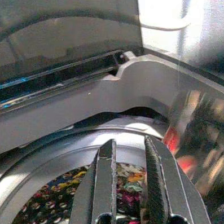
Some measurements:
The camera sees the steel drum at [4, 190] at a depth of 15.1 inches.
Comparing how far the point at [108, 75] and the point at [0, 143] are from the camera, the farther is the point at [108, 75].
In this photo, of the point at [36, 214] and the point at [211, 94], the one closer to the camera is the point at [211, 94].
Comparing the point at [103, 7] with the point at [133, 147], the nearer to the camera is the point at [103, 7].
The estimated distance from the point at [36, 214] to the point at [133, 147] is 11.1 inches.
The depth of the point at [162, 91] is 15.1 inches.
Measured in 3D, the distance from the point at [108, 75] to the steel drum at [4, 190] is 10.5 inches.
